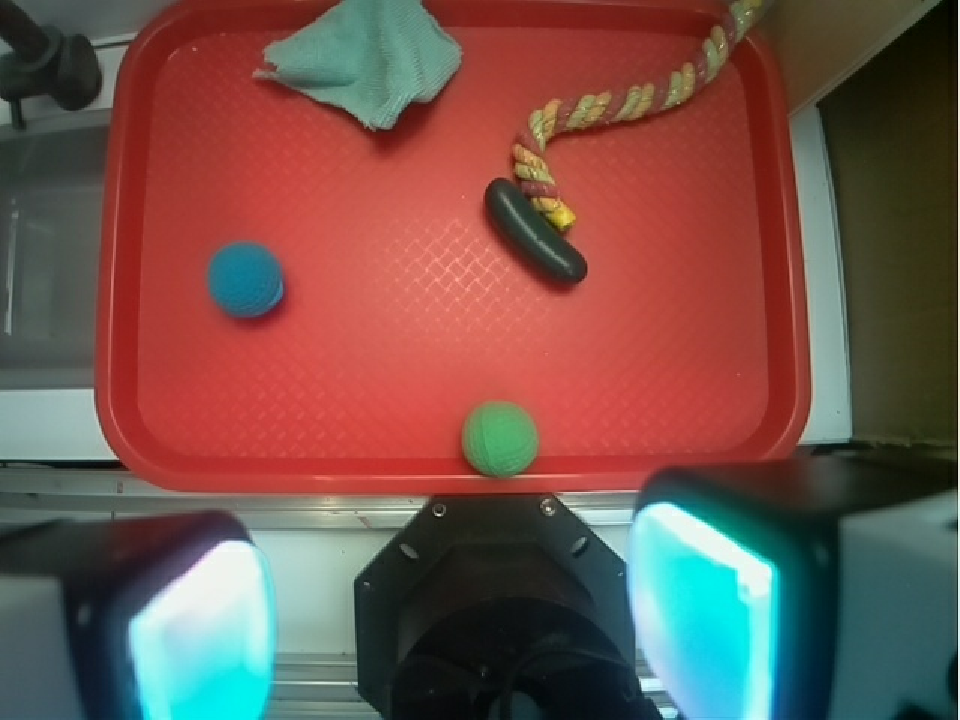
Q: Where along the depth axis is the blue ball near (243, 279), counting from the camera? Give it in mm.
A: 250 mm.
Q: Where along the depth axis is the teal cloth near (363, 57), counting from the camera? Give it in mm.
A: 273 mm.
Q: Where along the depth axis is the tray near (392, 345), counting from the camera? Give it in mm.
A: 280 mm.
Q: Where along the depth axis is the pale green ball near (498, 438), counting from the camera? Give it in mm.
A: 246 mm.
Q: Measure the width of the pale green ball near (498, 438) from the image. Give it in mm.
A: 39 mm.
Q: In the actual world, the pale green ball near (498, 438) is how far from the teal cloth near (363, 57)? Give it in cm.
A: 22.5 cm.
